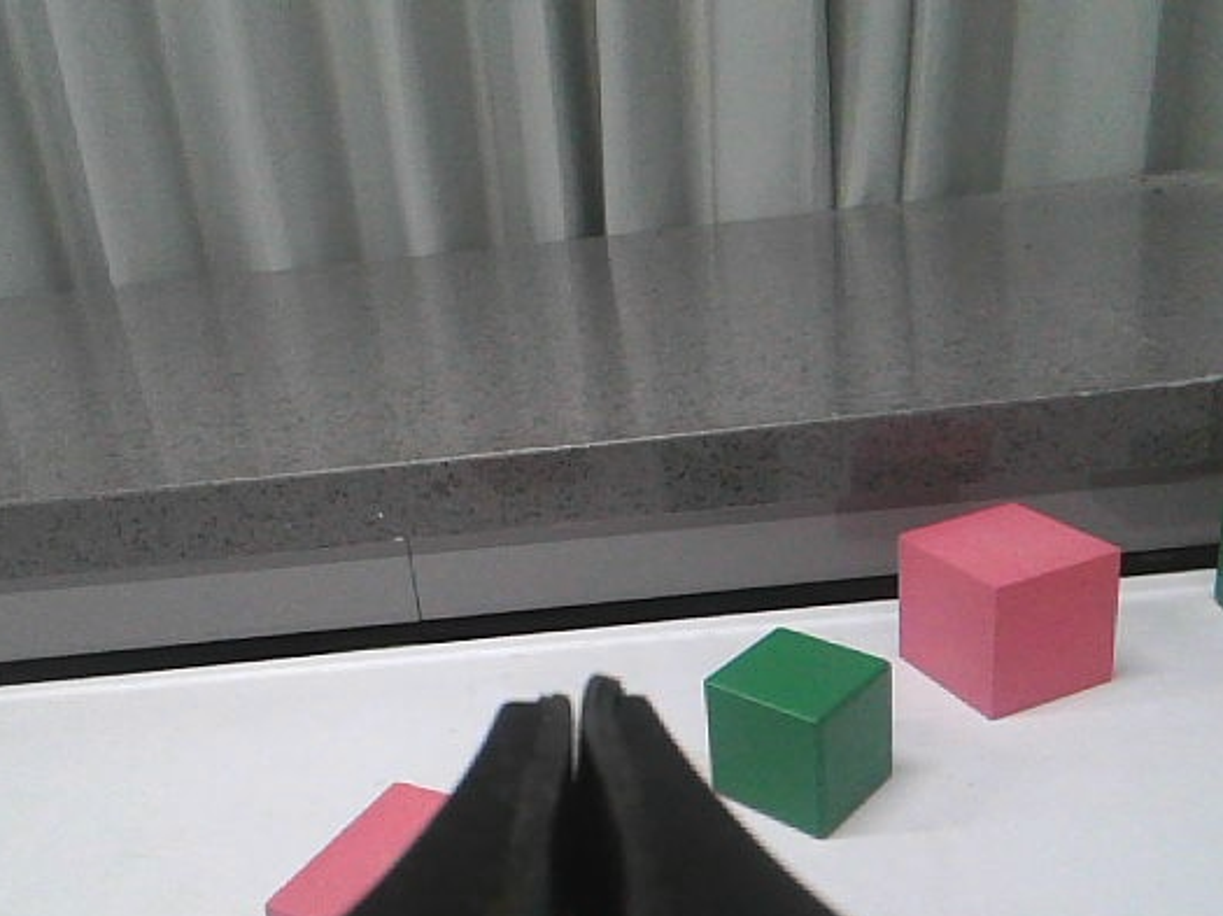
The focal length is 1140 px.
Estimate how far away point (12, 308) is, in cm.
109.3
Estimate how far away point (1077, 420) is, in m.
0.52
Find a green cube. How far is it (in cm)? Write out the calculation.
Location: (800, 705)
Edges: (707, 700), (890, 761)
Apparent size = √((890 − 707)² + (761 − 700)²) = 193 px
Physical size ≈ 7.2 cm
Distance from the camera = focal length × physical size / apparent size = 1140 × 7.2 / 193 = 42.5 cm
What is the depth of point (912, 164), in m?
1.11
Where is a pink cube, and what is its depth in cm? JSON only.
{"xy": [1007, 595], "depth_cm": 43.8}
